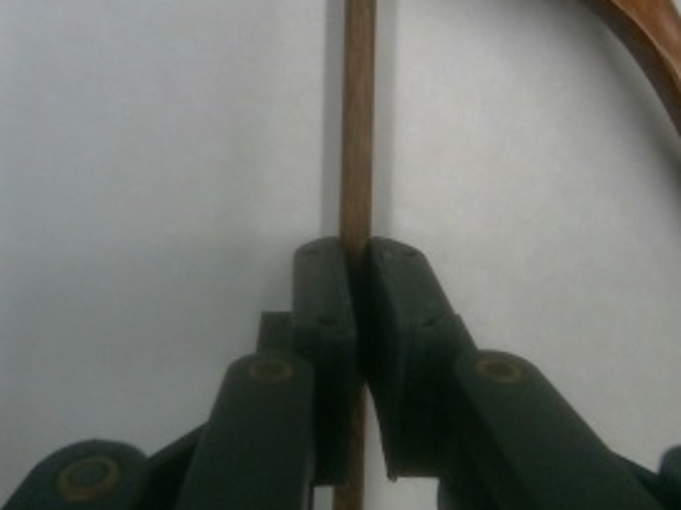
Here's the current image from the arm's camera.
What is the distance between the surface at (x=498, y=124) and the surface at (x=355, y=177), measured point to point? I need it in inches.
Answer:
around 1.3 in
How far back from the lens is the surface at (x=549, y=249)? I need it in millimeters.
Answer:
around 117 mm
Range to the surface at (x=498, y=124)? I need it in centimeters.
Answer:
around 11.2 cm
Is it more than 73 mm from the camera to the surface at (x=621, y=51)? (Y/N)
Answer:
Y
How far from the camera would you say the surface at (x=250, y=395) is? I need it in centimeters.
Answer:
around 6.0 cm
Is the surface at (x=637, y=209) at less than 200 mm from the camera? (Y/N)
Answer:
Y
